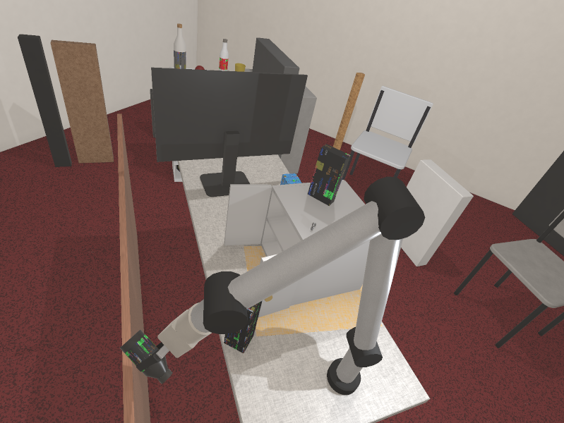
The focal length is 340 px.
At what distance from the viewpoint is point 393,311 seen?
2.07 meters

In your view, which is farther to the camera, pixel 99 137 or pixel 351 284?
pixel 99 137

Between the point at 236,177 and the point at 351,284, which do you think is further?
the point at 236,177

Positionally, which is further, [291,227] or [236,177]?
[236,177]

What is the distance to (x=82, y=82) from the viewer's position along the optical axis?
2251mm

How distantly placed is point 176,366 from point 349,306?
3.057ft

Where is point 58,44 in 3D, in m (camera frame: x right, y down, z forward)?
(-1.374, -1.030, 2.068)

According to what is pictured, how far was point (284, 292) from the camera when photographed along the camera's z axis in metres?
1.04

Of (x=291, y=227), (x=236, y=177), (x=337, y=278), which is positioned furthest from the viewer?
(x=236, y=177)

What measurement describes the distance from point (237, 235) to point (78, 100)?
1.83 m

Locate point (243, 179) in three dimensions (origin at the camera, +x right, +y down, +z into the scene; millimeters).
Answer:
(-184, -155, 1627)

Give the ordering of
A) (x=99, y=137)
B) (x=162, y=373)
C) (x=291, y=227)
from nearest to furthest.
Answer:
(x=162, y=373), (x=291, y=227), (x=99, y=137)

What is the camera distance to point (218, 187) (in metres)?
1.54

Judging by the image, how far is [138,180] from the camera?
257.3 cm

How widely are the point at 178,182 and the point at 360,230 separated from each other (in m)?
2.34

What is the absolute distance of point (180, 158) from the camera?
139.9 cm

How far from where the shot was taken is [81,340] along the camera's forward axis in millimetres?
1603

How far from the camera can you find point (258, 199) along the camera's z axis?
1.17 m

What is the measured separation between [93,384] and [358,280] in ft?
4.06

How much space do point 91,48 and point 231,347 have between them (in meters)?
2.13

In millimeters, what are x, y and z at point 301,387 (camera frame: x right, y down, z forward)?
(53, 491, 939)

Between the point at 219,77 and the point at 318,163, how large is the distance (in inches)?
20.38

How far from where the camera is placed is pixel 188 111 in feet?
4.20
